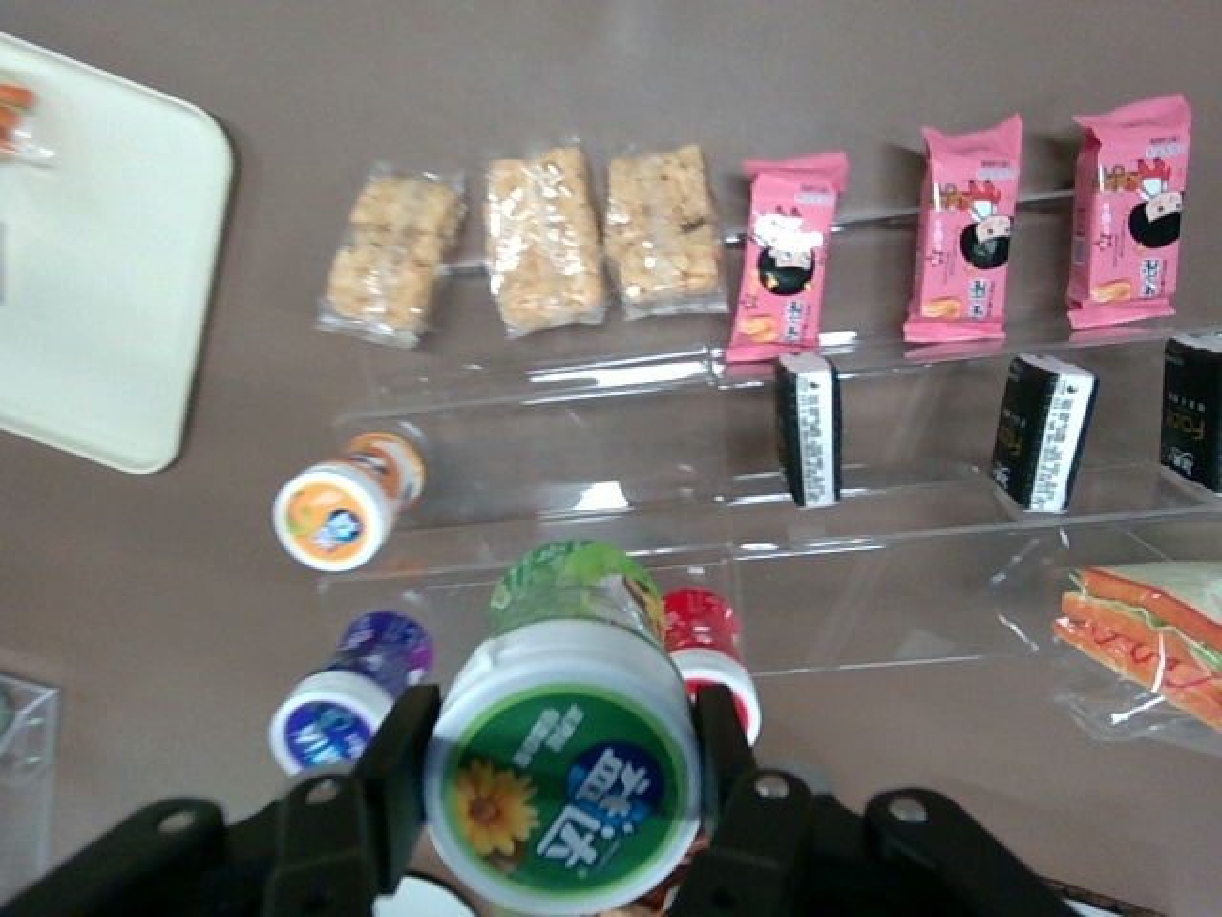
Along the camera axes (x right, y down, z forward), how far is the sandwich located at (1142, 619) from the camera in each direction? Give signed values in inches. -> [10.1, 3.1, 14.0]
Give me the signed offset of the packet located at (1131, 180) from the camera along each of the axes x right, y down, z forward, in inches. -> [11.3, -6.2, 16.0]
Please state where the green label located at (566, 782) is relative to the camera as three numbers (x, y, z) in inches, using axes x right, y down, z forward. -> [-0.4, 2.4, 5.4]
